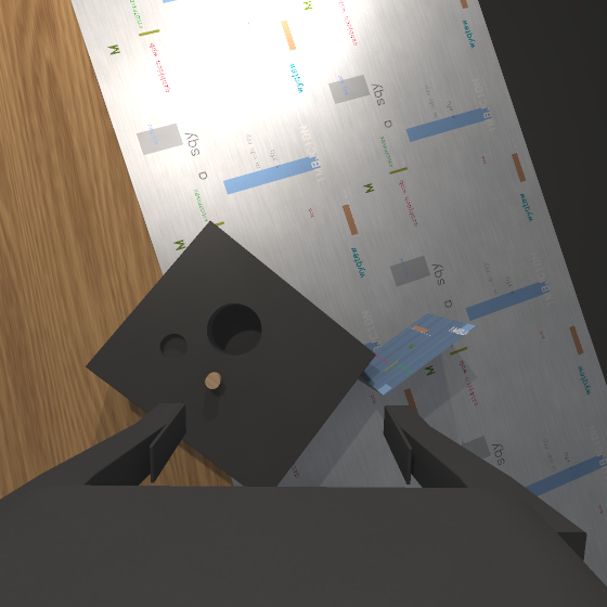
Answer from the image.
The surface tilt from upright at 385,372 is 11°.
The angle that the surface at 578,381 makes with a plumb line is 90°.
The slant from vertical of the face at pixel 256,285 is 90°.
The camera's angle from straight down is 7°.
